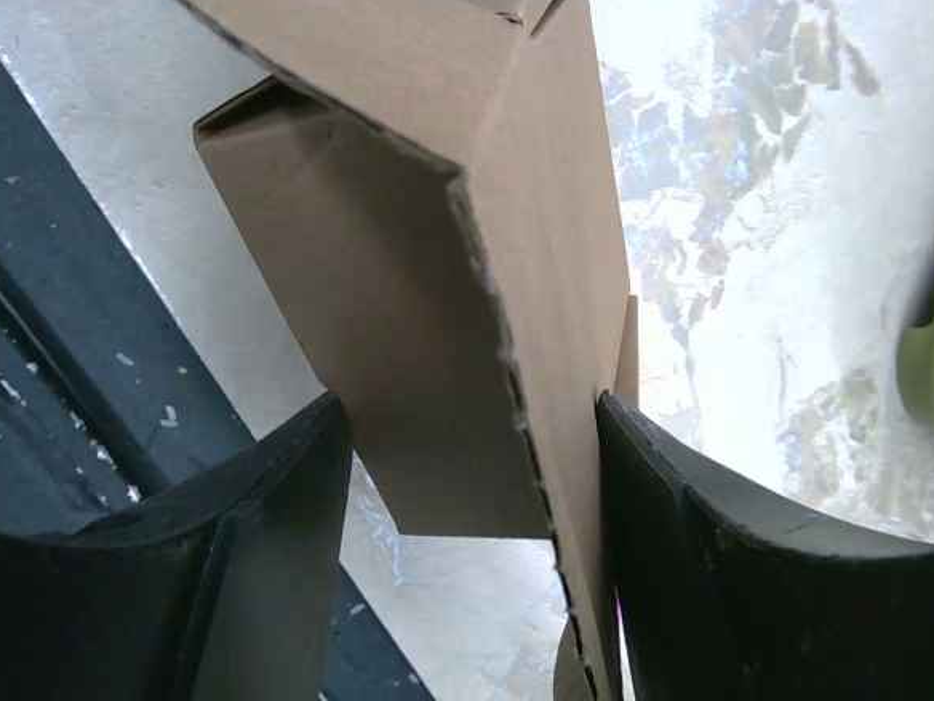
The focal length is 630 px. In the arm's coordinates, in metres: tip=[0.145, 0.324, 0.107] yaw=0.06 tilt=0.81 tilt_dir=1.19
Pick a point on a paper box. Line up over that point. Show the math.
Paper box: at (413, 176)
Spot straight below the gripper: (475, 402)
Error right in the picture ~ -0.028 m
Error up in the picture ~ 0.049 m
Picture right, in the arm's axes = (cos(yaw), sin(yaw)) = (cos(0.06), sin(0.06)) = (0.998, 0.060)
Picture up, in the arm's axes = (-sin(yaw), cos(yaw)) = (-0.060, 0.998)
Move = error right * picture right + error up * picture up = -0.028 * (0.998, 0.060) + 0.049 * (-0.060, 0.998) = (-0.031, 0.047) m
New position = tip + move = (0.145, 0.324) + (-0.031, 0.047) = (0.114, 0.371) m
Length of the move = sqrt((-0.031)**2 + 0.047**2) = 0.056 m
Already lined up (within 0.02 m)? 0.056 >= 0.02, so no
